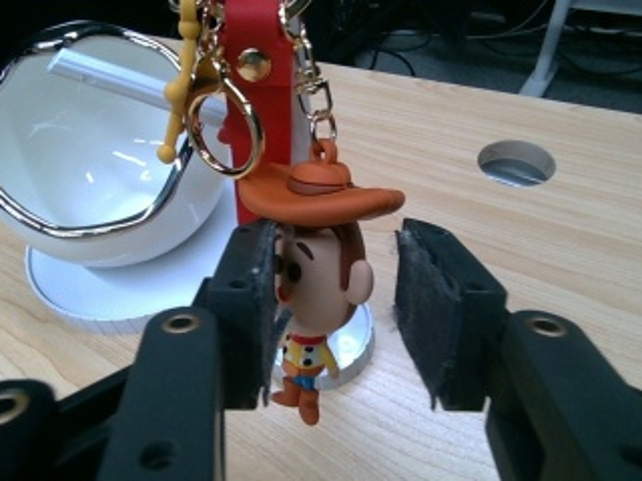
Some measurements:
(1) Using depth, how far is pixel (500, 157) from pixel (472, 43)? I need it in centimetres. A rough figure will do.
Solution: around 162 centimetres
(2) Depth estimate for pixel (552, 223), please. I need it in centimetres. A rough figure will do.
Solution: around 27 centimetres
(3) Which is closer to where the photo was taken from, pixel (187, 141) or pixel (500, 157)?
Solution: pixel (187, 141)
